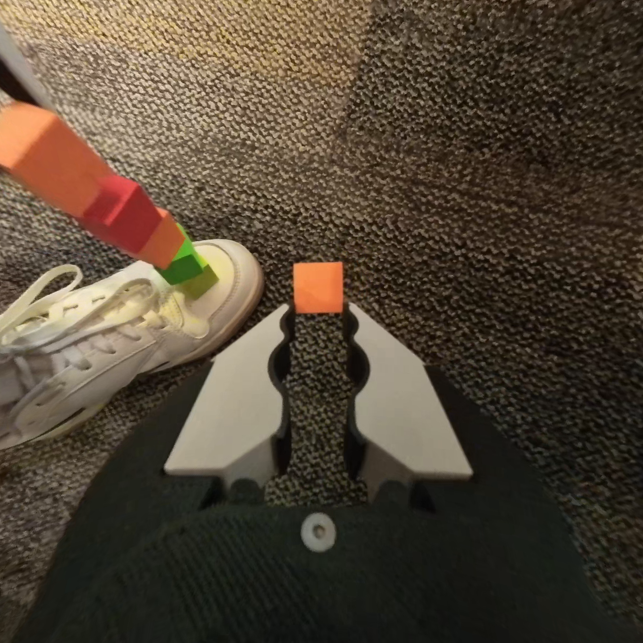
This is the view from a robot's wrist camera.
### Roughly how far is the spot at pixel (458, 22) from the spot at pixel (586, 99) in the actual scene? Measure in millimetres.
roughly 135 millimetres

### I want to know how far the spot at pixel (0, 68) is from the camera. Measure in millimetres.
roughly 100 millimetres

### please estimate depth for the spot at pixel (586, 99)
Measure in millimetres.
roughly 261 millimetres

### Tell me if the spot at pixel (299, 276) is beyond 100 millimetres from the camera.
yes

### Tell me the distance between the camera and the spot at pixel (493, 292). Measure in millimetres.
roughly 257 millimetres

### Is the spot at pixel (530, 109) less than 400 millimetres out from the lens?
yes

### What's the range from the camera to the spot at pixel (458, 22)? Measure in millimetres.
roughly 280 millimetres

